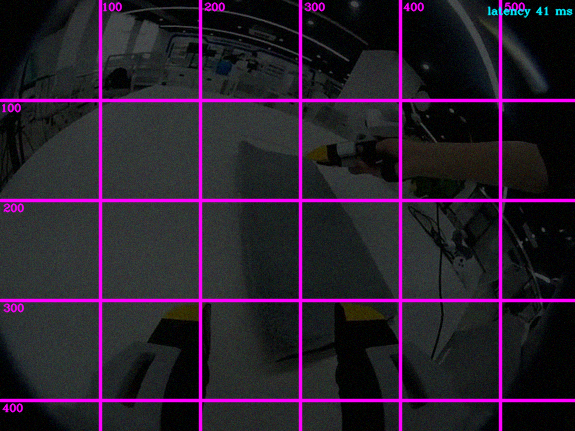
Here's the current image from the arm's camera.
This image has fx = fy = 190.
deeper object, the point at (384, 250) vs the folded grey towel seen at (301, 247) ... point at (384, 250)
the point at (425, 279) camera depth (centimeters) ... 31
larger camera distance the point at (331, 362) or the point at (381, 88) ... point at (381, 88)
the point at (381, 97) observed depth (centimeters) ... 243
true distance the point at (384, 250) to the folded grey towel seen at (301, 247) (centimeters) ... 21
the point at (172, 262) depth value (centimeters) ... 15
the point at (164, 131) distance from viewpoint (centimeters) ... 32
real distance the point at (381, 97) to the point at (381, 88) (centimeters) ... 21
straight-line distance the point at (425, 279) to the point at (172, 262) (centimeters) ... 45
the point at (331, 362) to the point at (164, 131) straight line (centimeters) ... 47
